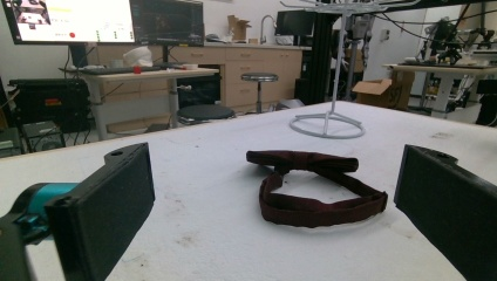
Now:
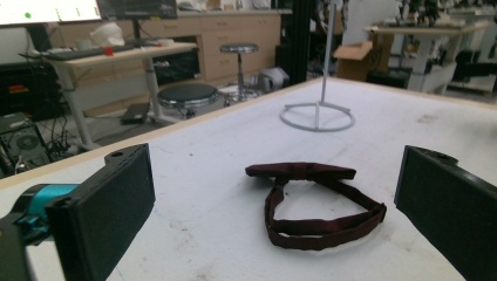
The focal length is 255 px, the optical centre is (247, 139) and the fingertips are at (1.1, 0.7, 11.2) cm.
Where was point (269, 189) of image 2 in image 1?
[268, 175]
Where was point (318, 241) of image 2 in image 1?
[310, 217]
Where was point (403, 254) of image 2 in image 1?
[403, 240]
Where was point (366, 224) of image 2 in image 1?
[364, 206]
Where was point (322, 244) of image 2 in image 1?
[315, 220]
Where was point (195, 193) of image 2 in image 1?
[194, 175]
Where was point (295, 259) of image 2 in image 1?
[286, 234]
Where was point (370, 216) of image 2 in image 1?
[370, 200]
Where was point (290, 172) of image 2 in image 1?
[290, 160]
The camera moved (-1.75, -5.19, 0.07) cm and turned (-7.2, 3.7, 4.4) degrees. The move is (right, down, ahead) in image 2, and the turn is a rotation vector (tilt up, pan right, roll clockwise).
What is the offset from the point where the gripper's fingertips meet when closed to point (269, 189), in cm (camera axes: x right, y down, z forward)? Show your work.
In image 1: (268, 175)
Lens distortion: small
Without the rotation = (268, 175) rotated by (7.2, -3.7, -4.4) degrees = (253, 142)
Parallax in y = 142 − 189 = -47 px
Pixels from centre = 142 − 139 = 3 px
Depth = (focal length × move down − pixels from centre × move ahead) / parallax = (255 × (-5.19) − 3 × 0.07) / (-47) = (-1323.45 − 0.21) / (-47) = -1323.66 / (-47) = 28.2 cm
Right of the camera = (x − centre x) × depth / focal length = (269 − 247) × 28.2 / 255 = 2.4 cm
Down from the camera = (y − centre y) × depth / focal length = (189 − 139) × 28.2 / 255 = 5.5 cm
From the fingertips = (right, down, depth) − fingertips = (2.4, 5.5, 28.2) − (1.1, 0.7, 11.2) = (1.3, 4.8, 17.0) cm
Is that point where the fingertips would close? no
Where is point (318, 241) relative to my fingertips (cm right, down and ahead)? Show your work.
In image 1: (310, 217)
Lens distortion: small
Without the rotation = (310, 217) rotated by (7.2, -3.7, -4.4) degrees = (296, 178)
Parallax in y = 178 − 241 = -63 px
Pixels from centre = 178 − 139 = 39 px
Depth = (focal length × move down − pixels from centre × move ahead) / parallax = (255 × (-5.19) − 39 × 0.07) / (-63) = (-1323.45 − 2.73) / (-63) = -1326.18 / (-63) = 21.1 cm
Right of the camera = (x − centre x) × depth / focal length = (318 − 247) × 21.1 / 255 = 5.9 cm
Down from the camera = (y − centre y) × depth / focal length = (241 − 139) × 21.1 / 255 = 8.4 cm
From the fingertips = (right, down, depth) − fingertips = (5.9, 8.4, 21.1) − (1.1, 0.7, 11.2) = (4.8, 7.7, 9.9) cm
Is that point where the fingertips would close? no
